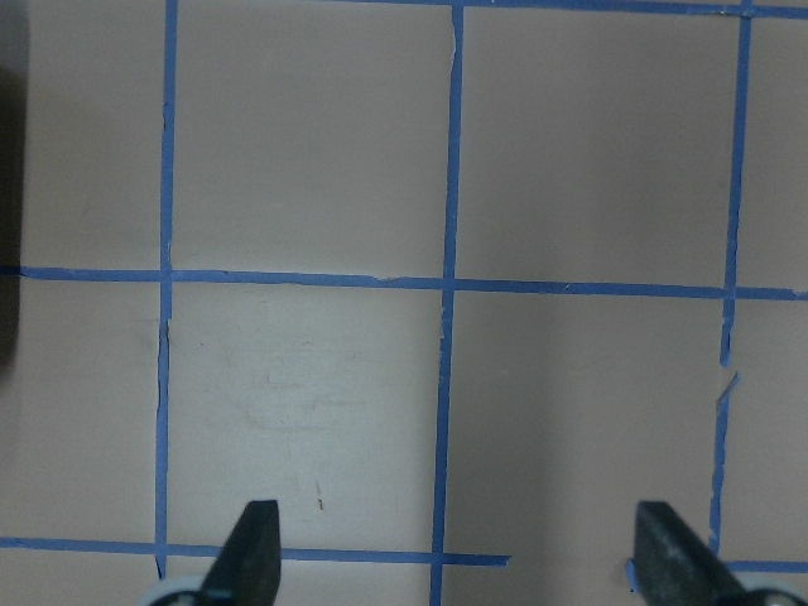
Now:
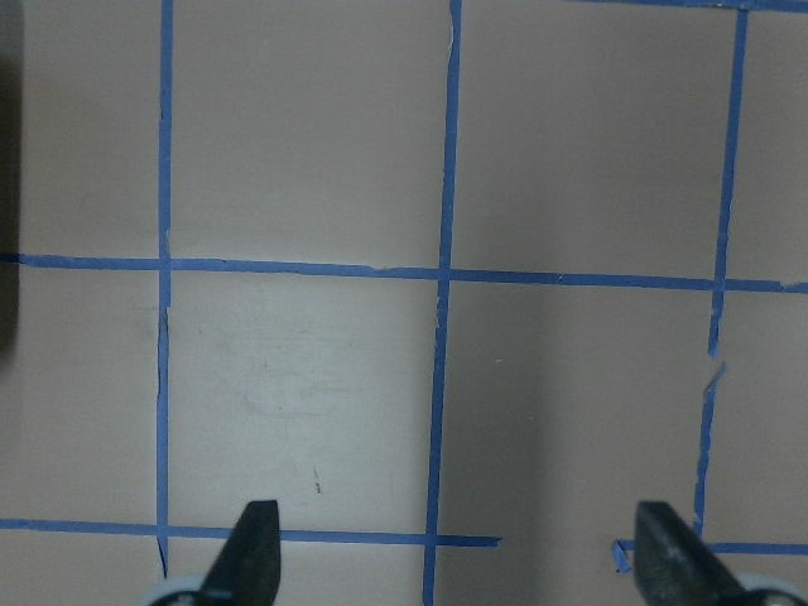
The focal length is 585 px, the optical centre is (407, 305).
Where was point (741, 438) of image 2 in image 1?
[757, 451]
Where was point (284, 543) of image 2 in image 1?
[285, 559]
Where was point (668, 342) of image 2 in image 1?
[679, 352]
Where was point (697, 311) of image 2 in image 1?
[708, 320]
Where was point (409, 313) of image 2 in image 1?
[413, 324]
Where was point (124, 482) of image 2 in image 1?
[122, 499]
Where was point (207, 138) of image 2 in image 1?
[210, 149]
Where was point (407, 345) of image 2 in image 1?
[411, 356]
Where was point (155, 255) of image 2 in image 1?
[157, 267]
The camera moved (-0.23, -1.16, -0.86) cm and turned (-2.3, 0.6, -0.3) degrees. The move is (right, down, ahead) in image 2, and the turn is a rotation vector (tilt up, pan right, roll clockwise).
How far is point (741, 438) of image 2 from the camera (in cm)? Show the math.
Same point in image 1: (757, 451)
Lens distortion: small
Corrected for the turn = (757, 451) rotated by (2.3, -0.6, 0.3) degrees = (745, 427)
Parallax in y = 427 - 438 = -11 px
Pixels from centre = 427 - 305 = 122 px
Depth = (focal length · move down - pixels from centre · move ahead) / parallax = (585 · (-1.16) - 122 · (-0.86)) / (-11) = (-678.6 - (-104.92)) / (-11) = -573.68 / (-11) = 52.2 cm
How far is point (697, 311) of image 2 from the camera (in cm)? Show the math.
Same point in image 1: (708, 320)
Lens distortion: small
Corrected for the turn = (708, 320) rotated by (2.3, -0.6, 0.3) degrees = (700, 298)
Parallax in y = 298 - 311 = -13 px
Pixels from centre = 298 - 305 = -7 px
Depth = (focal length · move down - pixels from centre · move ahead) / parallax = (585 · (-1.16) - (-7) · (-0.86)) / (-13) = (-678.6 - 6.02) / (-13) = -684.62 / (-13) = 52.7 cm
